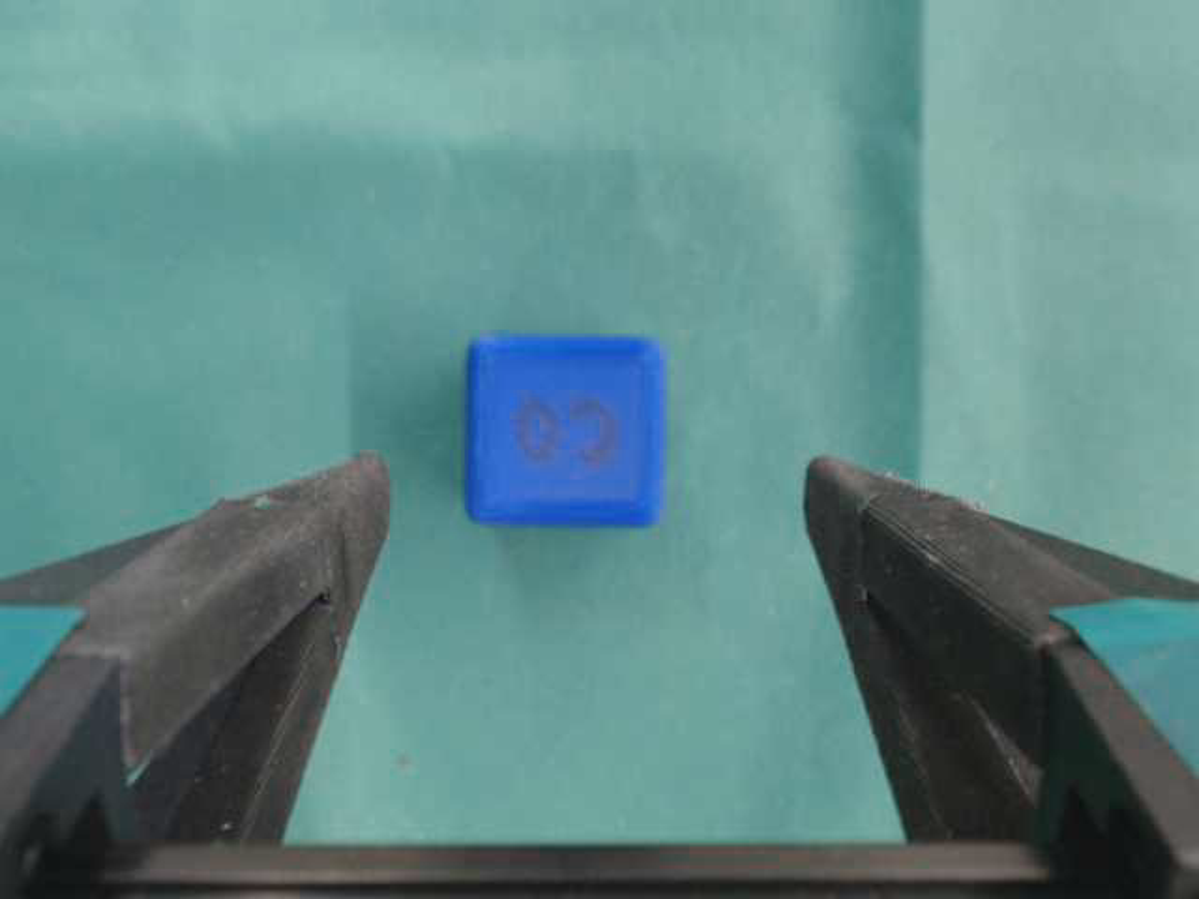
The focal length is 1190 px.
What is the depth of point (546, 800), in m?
0.281
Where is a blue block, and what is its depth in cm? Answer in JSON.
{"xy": [564, 427], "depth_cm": 24.0}
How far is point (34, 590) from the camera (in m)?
0.104
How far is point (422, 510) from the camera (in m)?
0.281
